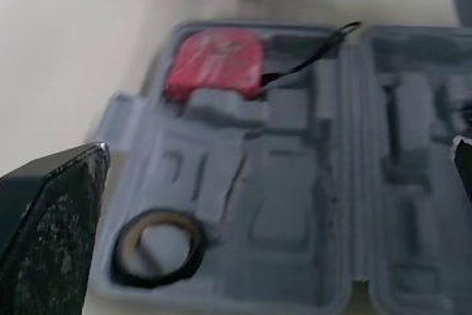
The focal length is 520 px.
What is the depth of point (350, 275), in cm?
22.0
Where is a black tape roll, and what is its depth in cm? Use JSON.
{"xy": [128, 237], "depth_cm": 24.0}
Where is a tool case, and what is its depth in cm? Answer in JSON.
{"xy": [321, 185], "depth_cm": 26.1}
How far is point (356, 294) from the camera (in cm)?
22.9
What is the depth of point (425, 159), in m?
0.27
